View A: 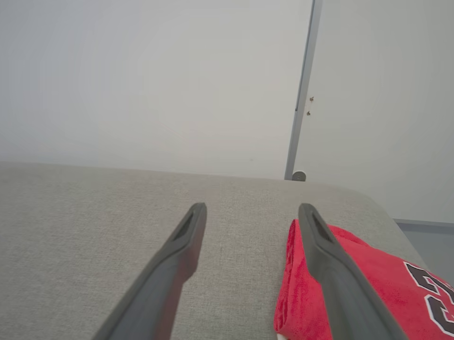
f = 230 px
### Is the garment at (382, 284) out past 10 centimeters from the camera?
Yep

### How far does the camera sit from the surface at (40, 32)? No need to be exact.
56 centimeters

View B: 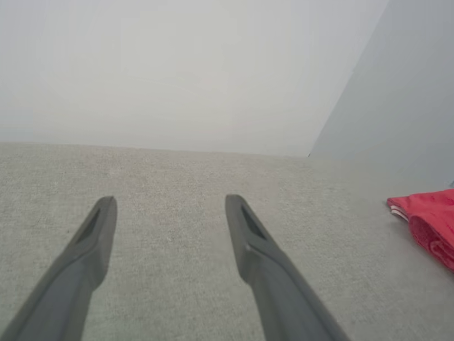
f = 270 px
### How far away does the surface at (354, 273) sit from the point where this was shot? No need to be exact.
25 centimeters

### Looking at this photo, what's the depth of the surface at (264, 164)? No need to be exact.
38 centimeters

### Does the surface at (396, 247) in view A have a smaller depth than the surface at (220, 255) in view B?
Nope

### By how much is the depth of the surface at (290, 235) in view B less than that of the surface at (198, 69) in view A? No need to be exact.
30 centimeters

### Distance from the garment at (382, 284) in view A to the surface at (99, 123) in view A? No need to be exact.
70 centimeters

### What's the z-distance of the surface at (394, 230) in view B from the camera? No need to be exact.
33 centimeters

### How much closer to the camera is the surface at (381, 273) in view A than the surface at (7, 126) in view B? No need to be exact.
17 centimeters

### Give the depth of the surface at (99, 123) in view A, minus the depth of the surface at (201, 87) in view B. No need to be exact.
11 centimeters

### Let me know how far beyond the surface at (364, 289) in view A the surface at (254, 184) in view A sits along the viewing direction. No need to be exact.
39 centimeters

